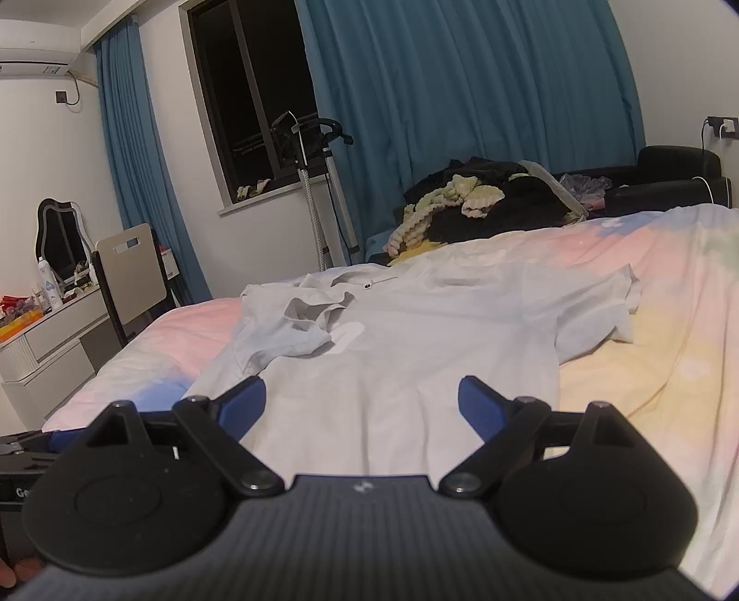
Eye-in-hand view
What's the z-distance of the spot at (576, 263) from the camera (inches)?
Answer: It's 17.8 in away.
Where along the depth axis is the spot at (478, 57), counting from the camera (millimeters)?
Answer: It's about 1264 mm away.
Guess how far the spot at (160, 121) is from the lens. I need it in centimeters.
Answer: The spot at (160, 121) sits about 160.5 cm away.
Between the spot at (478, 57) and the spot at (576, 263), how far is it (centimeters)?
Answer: Looks like 137.4 cm.
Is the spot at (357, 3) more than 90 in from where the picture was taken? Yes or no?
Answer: No
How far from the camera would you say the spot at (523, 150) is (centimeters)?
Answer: About 141.2 cm.
